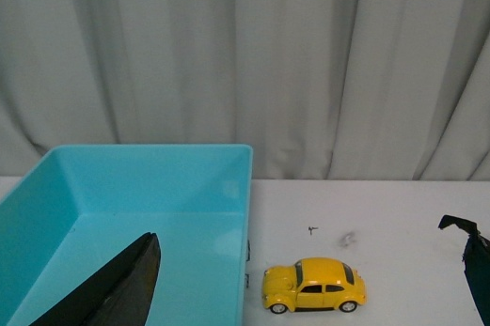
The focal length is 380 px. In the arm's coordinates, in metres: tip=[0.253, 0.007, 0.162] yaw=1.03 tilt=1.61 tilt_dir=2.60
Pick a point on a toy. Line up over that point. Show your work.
Toy: pixel (313, 285)
Where the gripper would land: below the picture
Offset right in the picture ~ 0.038 m
Offset up in the picture ~ 0.184 m
Picture right, in the arm's axes = (cos(yaw), sin(yaw)) = (cos(1.03), sin(1.03)) = (0.515, 0.857)
Picture up, in the arm's axes = (-sin(yaw), cos(yaw)) = (-0.857, 0.515)
Move = offset right * picture right + offset up * picture up = 0.038 * (0.515, 0.857) + 0.184 * (-0.857, 0.515) = (-0.138, 0.127) m
Goal = tip + move = (0.253, 0.007) + (-0.138, 0.127) = (0.115, 0.134) m
Length of the move = sqrt((-0.138)**2 + 0.127**2) = 0.188 m
Already lined up (within 0.02 m)? 0.188 >= 0.02, so no
